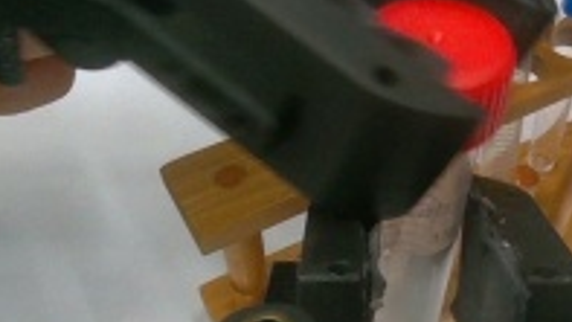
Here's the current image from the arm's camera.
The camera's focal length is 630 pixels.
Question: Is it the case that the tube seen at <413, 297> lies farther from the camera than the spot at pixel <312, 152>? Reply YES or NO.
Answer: YES

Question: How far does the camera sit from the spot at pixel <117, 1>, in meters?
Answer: About 0.064 meters from the camera.

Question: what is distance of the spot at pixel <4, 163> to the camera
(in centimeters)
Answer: Maybe 34.2 centimeters.

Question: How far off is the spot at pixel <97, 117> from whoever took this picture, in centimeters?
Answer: Looks like 36.5 centimeters.

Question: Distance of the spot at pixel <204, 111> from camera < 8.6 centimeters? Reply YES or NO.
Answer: YES

